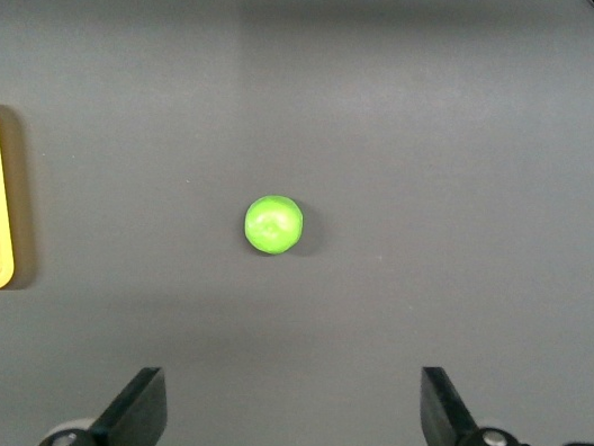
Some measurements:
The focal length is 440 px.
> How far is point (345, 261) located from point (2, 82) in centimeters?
Close to 54.0 cm.
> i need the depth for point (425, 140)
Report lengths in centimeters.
That's 59.6 cm.
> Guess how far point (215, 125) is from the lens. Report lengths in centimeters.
It's about 60.9 cm away.
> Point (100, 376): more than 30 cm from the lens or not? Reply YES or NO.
YES
